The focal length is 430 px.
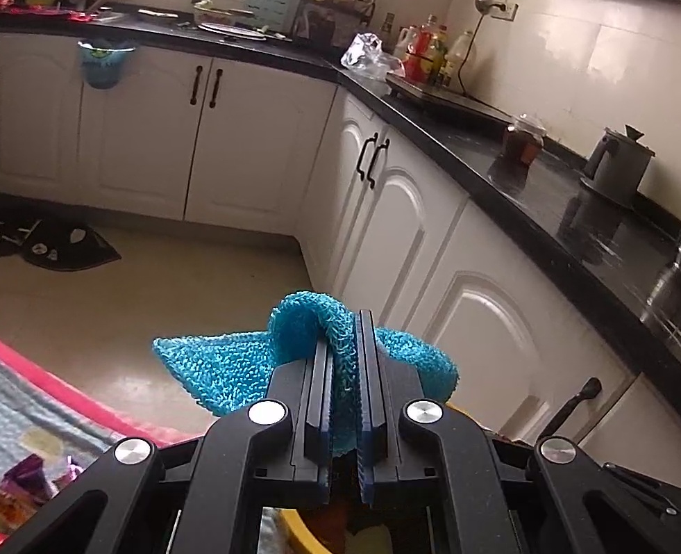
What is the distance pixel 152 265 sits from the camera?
4.388 ft

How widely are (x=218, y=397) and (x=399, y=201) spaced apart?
0.783 m

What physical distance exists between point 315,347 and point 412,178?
0.757 metres

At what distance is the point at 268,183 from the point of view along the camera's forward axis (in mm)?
1429

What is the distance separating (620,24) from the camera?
84.9cm

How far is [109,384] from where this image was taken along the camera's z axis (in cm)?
92.5

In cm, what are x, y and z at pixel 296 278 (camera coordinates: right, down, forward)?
(-15.6, 0.5, 152.5)

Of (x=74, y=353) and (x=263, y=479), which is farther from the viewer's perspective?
(x=74, y=353)

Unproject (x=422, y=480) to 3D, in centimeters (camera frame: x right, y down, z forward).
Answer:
(1.5, 3.7, 7.1)

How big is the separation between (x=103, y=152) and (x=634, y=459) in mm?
1508

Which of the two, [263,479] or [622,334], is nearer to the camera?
[263,479]

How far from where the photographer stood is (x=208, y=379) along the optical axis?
0.132m

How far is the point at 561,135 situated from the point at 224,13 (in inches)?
48.75

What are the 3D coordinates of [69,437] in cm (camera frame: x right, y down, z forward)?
(-21.0, 13.2, 27.0)

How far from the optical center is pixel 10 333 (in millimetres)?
891

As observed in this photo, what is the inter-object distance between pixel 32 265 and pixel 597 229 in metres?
1.475

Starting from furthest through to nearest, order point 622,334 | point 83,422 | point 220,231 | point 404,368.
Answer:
point 220,231 > point 622,334 > point 83,422 > point 404,368

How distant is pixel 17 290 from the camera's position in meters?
1.011

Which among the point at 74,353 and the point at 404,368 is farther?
the point at 74,353

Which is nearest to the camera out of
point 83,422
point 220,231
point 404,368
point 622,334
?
point 404,368

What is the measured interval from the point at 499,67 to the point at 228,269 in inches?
48.47

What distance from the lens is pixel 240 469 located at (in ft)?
0.218

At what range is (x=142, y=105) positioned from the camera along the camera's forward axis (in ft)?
3.787
